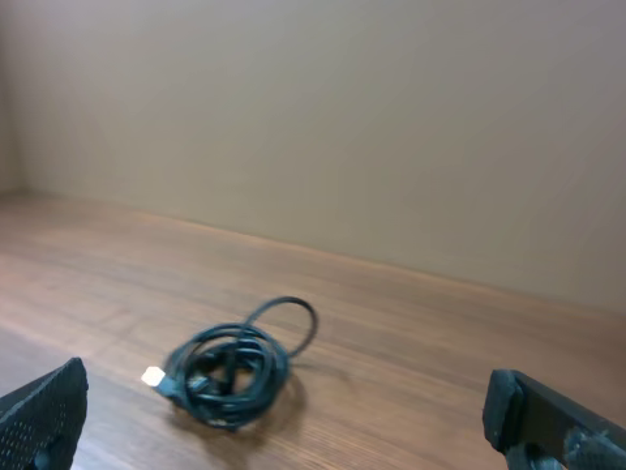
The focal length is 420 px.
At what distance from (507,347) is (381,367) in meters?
0.151

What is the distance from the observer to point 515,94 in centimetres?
52.3

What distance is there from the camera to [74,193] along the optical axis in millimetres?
903

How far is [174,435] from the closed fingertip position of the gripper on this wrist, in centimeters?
28.8

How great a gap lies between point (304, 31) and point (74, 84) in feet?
1.643

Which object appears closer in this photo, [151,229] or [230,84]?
[230,84]

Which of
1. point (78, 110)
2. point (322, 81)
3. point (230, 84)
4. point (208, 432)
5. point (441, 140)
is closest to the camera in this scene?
point (208, 432)

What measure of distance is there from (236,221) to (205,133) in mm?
161

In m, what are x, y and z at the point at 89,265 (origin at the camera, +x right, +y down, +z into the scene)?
(-0.327, 0.045, 0.601)

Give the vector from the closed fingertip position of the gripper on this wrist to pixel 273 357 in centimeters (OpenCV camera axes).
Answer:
(-3.2, 7.6, 28.7)

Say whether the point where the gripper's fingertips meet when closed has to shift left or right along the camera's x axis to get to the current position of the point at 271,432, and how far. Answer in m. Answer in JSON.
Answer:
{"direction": "left", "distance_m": 0.029}

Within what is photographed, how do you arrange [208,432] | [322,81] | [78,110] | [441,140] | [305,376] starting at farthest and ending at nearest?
[78,110], [322,81], [441,140], [305,376], [208,432]

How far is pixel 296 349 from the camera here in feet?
1.465

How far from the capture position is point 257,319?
1.620 feet

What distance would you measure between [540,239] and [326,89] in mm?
355

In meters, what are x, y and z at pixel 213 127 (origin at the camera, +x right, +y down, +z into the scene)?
(-0.170, -0.182, 0.709)

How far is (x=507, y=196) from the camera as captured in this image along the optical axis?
563 mm

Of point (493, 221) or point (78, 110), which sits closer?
point (493, 221)

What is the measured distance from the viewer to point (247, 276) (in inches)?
23.50

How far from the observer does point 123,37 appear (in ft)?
2.384

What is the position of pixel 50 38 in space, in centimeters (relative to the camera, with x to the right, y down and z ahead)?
(-51.4, -38.4, 79.4)

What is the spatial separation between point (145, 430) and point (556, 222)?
1.715ft

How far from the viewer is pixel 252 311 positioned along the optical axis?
51.2 cm

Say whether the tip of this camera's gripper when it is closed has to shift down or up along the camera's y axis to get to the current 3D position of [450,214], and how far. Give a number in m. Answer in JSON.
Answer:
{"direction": "up", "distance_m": 0.063}

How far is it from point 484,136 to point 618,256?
21.9 centimetres

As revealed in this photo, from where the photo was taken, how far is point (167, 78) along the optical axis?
0.717 m

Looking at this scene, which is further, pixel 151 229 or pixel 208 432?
pixel 151 229
